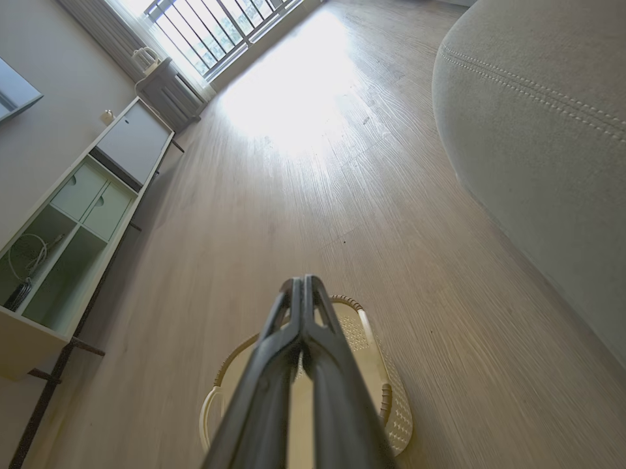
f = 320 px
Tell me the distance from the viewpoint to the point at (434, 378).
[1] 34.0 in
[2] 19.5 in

[2]

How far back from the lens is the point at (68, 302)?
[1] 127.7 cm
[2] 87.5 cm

[1]

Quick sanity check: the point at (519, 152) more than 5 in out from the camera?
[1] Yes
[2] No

[1]

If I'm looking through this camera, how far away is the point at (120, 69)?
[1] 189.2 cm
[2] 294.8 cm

[2]

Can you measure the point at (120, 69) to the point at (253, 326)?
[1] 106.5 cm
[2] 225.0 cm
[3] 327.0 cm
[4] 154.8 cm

[3]

